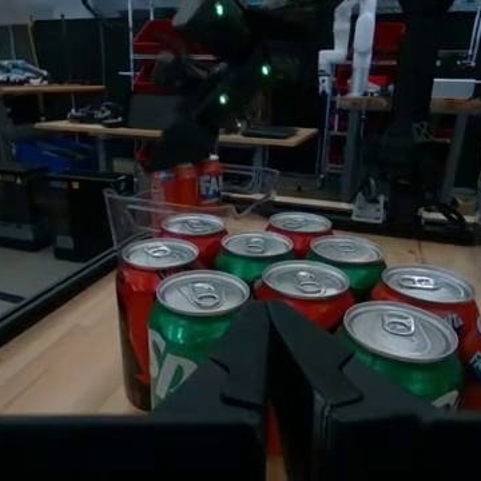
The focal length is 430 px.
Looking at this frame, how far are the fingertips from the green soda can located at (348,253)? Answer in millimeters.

222 mm

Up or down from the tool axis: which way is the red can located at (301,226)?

down

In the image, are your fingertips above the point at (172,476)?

yes

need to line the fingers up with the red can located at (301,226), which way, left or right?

right

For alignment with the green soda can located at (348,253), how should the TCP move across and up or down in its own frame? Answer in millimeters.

81 mm right, then 58 mm down

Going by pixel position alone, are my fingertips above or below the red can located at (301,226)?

below

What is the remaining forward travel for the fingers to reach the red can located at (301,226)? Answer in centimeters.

25.9 cm

